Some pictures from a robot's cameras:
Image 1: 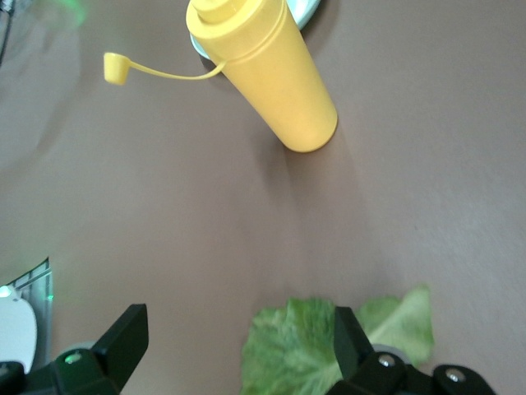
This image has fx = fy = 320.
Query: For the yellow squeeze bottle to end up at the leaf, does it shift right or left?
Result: right
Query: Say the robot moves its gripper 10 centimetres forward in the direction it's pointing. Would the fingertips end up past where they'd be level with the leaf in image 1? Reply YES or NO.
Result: YES
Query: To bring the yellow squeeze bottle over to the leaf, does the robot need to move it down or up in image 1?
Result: down
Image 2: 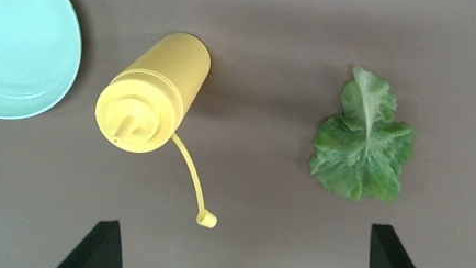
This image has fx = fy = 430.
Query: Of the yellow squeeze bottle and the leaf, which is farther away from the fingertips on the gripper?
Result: leaf
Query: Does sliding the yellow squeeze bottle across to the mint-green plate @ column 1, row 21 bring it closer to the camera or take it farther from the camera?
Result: farther
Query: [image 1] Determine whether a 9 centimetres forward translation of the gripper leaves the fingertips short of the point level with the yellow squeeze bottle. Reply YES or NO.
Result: NO
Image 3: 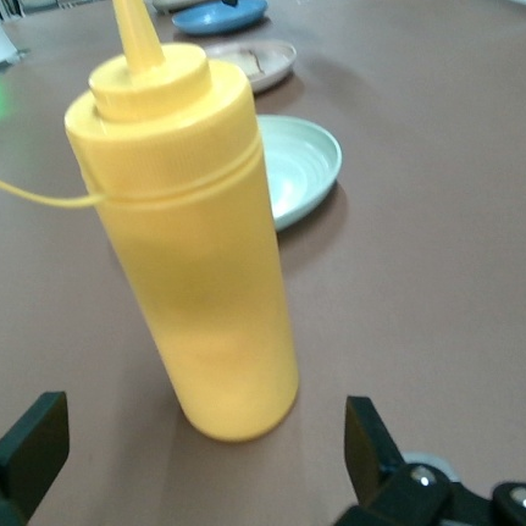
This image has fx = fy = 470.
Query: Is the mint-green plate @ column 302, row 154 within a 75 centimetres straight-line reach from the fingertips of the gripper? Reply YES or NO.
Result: YES
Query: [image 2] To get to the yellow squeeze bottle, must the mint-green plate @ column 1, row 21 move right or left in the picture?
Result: right
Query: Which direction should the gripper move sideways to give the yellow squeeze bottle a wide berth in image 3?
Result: right
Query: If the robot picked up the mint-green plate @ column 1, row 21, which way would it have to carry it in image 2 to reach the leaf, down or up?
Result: down
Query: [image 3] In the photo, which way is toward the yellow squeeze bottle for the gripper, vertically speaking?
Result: up
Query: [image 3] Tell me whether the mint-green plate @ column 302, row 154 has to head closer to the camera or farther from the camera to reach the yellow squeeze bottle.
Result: closer
